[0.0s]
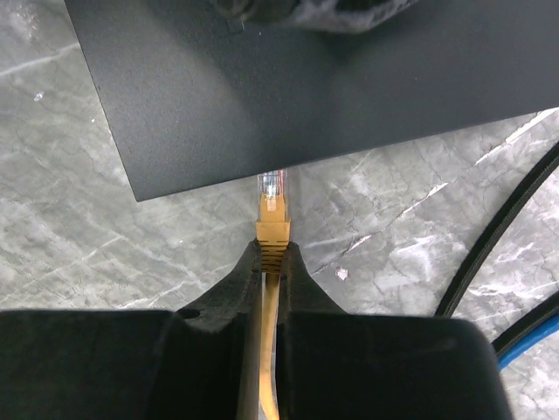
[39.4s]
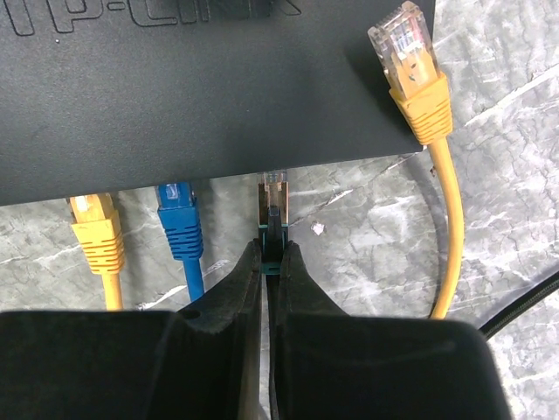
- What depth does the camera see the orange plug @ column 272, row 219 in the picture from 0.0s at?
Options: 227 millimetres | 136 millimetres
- 136 millimetres
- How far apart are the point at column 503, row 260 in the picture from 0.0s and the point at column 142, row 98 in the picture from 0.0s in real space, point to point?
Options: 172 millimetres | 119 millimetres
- 172 millimetres
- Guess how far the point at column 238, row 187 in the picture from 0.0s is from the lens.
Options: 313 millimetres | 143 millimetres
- 143 millimetres
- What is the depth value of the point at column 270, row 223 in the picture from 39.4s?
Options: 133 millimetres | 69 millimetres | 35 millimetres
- 133 millimetres
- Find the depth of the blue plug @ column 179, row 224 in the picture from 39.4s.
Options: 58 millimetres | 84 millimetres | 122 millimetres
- 122 millimetres
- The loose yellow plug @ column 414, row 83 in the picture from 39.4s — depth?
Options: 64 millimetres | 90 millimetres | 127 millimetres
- 90 millimetres
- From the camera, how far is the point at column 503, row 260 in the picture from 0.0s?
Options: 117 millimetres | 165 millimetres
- 165 millimetres
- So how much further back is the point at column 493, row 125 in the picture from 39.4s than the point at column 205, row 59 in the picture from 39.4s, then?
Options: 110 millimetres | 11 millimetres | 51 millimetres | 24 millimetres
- 51 millimetres
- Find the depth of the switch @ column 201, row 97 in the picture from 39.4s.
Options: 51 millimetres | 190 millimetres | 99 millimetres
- 99 millimetres
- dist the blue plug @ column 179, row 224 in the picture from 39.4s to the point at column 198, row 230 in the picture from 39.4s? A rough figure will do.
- 7 millimetres
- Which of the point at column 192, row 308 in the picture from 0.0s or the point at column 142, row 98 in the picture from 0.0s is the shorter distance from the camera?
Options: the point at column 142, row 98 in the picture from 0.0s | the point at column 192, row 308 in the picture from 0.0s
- the point at column 192, row 308 in the picture from 0.0s
